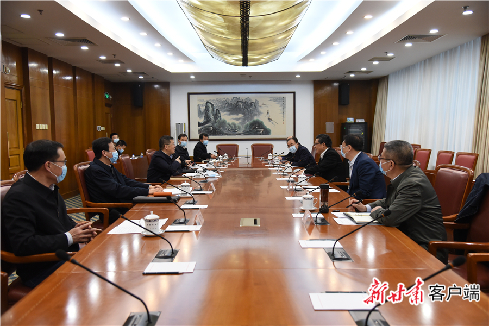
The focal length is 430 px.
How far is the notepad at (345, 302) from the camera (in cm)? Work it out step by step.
Edges: (311, 303), (373, 303)
Actual size across the view ≈ 21.6 cm
Apparent size = 373 − 311 = 62 px
Depth = focal length × actual size / apparent size = 430 × 21.6 / 62 = 149.8 cm
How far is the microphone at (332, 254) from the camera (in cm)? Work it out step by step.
Edges: (331, 255), (388, 209)
Actual size across the view ≈ 35.0 cm
Apparent size = √((388 − 331)² + (255 − 209)²) = 73 px
Depth = focal length × actual size / apparent size = 430 × 35.0 / 73 = 206.2 cm
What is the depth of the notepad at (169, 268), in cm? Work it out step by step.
Edges: (145, 268), (194, 267)
Actual size across the view ≈ 21.8 cm
Apparent size = √((194 − 145)² + (268 − 267)²) = 49 px
Depth = focal length × actual size / apparent size = 430 × 21.8 / 49 = 191.3 cm
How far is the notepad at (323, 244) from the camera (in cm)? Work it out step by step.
Edges: (299, 243), (340, 244)
Actual size across the view ≈ 21.9 cm
Apparent size = √((340 − 299)² + (244 − 243)²) = 41 px
Depth = focal length × actual size / apparent size = 430 × 21.9 / 41 = 229.7 cm
